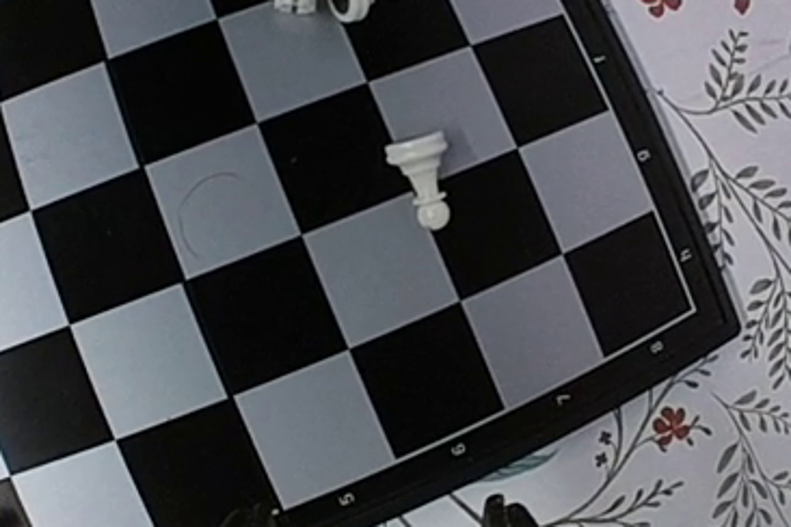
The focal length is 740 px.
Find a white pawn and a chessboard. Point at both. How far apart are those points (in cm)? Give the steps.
White pawn: pixel (413, 156), depth ≈ 18.0 cm
Chessboard: pixel (197, 312), depth ≈ 18.0 cm
Gap across the image ≈ 6.7 cm
Depth gap = 18.0 - 18.0 = 0.0 cm
Straight-line distance = √(gap across the image² + depth gap²) = √(6.7² + 0.0²) = 6.7 cm
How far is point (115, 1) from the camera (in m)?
0.193
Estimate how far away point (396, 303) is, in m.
0.186
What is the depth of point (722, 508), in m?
0.201
